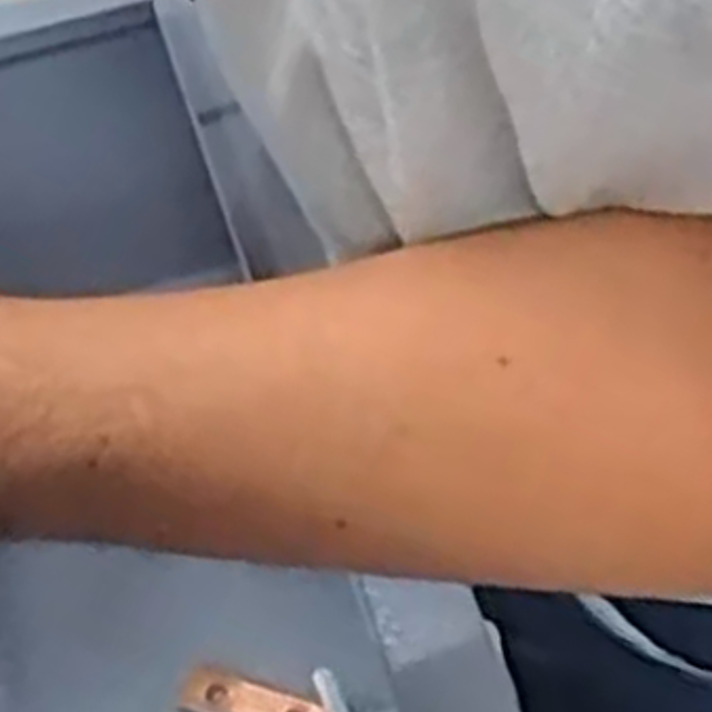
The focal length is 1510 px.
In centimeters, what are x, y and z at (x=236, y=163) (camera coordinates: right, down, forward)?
(-4.5, -7.3, 57.2)

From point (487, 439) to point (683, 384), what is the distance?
40 mm

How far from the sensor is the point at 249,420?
295mm

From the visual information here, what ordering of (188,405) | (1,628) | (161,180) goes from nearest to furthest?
(188,405)
(1,628)
(161,180)

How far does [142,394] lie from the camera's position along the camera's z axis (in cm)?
29.1

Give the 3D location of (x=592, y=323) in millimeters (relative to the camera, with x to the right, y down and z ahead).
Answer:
(47, -7, 299)

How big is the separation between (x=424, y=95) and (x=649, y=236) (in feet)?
0.192

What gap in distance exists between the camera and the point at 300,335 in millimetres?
300

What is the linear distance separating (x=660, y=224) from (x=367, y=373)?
70 millimetres

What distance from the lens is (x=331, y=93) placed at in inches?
12.42

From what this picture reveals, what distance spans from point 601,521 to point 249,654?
34.2 centimetres

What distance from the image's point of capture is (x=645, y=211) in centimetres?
31.5

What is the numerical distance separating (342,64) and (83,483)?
98 millimetres

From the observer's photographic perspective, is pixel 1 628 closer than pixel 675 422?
No

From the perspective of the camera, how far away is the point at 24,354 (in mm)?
290

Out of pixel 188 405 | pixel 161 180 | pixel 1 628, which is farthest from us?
pixel 161 180

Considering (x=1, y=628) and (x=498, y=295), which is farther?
(x=1, y=628)

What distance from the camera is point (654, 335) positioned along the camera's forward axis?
298 millimetres

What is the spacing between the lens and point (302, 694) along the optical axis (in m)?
0.597

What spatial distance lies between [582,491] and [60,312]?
108mm

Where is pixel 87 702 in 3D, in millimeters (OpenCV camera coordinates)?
(-106, 138, 609)

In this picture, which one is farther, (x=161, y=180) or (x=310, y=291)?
(x=161, y=180)

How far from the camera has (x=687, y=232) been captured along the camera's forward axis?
31.0cm
